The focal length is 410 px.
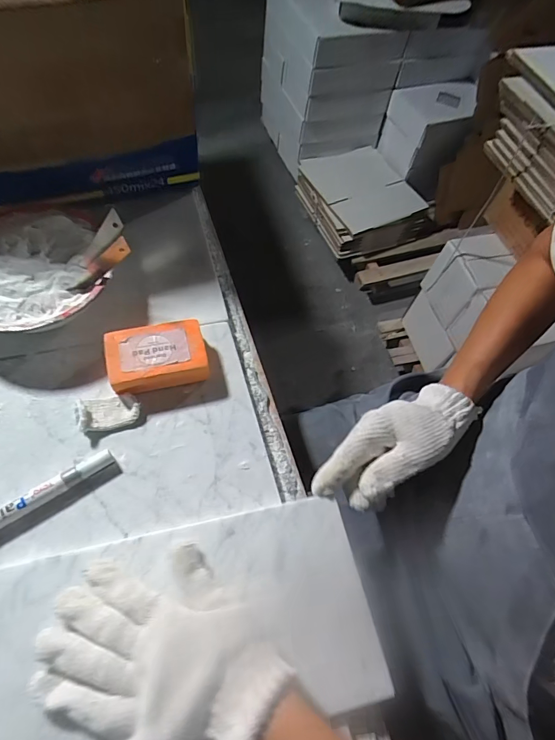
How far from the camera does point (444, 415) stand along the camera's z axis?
364 millimetres

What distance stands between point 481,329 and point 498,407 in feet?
0.291

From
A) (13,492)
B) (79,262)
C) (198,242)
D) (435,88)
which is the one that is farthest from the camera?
(435,88)

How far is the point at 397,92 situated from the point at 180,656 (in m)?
1.799

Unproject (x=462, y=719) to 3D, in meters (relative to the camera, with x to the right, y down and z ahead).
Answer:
(0.159, 0.301, 0.341)

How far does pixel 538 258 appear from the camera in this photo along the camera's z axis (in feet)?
1.353

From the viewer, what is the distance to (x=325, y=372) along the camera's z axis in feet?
4.721

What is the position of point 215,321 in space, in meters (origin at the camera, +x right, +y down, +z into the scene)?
(-0.070, -0.053, 0.458)

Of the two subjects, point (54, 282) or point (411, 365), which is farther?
point (411, 365)

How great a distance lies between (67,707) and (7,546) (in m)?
0.129

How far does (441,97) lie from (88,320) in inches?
63.61

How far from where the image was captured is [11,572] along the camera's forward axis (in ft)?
1.000

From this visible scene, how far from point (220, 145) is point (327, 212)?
28.00 inches

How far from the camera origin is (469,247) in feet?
3.477

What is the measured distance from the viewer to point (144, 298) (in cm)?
46.8

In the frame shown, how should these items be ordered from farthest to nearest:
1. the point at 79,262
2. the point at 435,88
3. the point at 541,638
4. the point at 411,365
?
the point at 435,88, the point at 411,365, the point at 79,262, the point at 541,638

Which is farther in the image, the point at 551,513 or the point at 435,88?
the point at 435,88

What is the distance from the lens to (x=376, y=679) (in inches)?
11.63

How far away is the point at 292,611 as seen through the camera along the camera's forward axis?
1.029 feet

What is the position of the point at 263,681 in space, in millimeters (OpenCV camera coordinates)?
(-9, 197, 249)

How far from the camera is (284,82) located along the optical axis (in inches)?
66.04

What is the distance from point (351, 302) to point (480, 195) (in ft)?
2.032

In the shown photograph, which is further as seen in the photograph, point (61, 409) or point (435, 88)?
point (435, 88)
